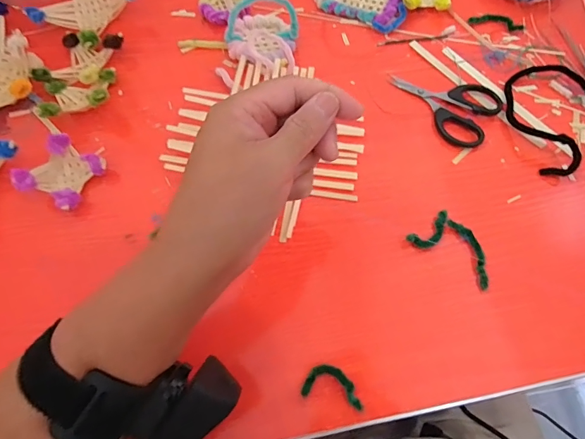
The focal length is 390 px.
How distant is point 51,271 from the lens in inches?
16.19

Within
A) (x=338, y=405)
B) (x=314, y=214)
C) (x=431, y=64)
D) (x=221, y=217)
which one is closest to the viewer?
(x=221, y=217)

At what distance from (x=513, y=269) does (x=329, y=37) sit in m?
0.302

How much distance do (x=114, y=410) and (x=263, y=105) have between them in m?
0.178

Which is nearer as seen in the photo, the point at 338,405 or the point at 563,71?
the point at 338,405

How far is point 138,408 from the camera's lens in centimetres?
23.3

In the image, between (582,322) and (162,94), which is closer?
(582,322)

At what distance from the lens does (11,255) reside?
39.3 cm

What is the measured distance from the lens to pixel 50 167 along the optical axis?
0.368 m

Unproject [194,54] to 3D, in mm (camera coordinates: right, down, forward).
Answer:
(-102, -178, 420)

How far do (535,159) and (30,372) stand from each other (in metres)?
0.411

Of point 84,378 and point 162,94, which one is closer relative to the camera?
point 84,378

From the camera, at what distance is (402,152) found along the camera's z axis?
36.1cm

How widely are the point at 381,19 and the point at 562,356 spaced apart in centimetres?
36.2

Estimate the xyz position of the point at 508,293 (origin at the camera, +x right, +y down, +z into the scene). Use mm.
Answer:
(176, 58, 308)

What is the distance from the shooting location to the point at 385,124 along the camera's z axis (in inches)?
14.58

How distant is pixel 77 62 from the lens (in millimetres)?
417

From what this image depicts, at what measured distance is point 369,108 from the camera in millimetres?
379

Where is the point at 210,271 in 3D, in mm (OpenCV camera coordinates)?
(-39, 25, 204)

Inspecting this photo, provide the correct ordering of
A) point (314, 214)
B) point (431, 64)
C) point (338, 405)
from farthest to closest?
point (431, 64) → point (314, 214) → point (338, 405)

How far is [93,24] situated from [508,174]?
46.3 cm

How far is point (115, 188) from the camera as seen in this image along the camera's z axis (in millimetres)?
382

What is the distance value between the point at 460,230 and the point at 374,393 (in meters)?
0.146
